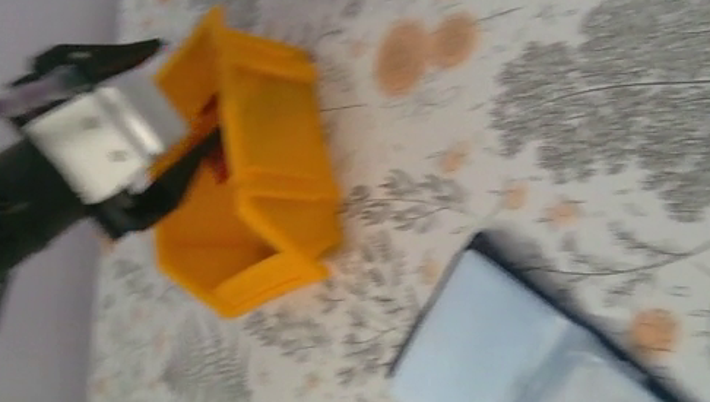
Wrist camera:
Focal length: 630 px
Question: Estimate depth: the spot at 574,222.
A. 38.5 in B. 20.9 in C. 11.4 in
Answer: C

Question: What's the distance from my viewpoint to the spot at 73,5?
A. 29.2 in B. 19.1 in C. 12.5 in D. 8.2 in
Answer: A

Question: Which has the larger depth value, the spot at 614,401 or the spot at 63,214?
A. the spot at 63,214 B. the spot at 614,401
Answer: A

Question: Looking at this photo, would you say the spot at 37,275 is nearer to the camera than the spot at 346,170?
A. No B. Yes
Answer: A

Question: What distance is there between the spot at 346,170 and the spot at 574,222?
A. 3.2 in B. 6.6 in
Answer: B

